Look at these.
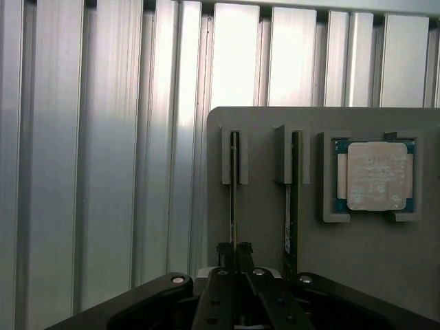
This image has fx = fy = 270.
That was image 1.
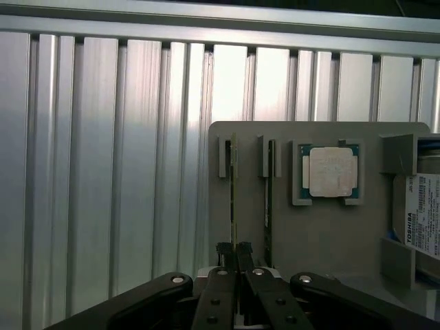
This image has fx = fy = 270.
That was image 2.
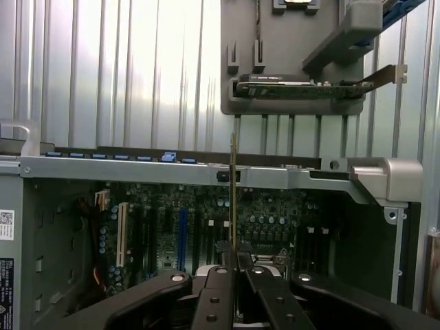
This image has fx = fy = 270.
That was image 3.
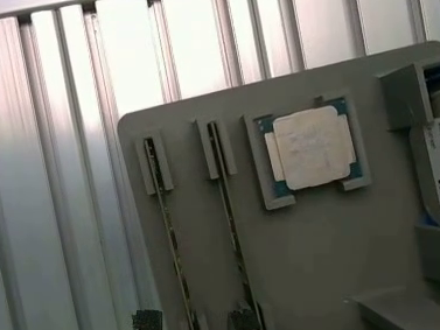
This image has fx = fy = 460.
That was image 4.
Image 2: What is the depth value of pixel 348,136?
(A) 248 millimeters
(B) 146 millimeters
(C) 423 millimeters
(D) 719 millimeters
A
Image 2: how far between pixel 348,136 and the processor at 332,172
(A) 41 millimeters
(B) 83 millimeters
A
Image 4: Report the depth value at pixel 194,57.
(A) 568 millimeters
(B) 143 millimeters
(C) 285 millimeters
C
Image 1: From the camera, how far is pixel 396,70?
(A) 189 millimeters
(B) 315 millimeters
A
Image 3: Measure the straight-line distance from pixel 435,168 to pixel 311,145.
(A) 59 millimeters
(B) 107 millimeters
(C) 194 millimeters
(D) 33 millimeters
C
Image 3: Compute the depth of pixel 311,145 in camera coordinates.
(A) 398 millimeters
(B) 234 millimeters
A
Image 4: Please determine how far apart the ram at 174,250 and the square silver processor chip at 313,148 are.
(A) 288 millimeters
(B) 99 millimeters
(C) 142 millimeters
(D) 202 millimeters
B
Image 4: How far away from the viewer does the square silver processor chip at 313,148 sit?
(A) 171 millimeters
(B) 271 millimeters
B
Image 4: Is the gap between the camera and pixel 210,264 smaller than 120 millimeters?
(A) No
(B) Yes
A
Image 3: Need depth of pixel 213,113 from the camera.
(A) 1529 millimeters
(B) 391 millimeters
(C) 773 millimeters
B
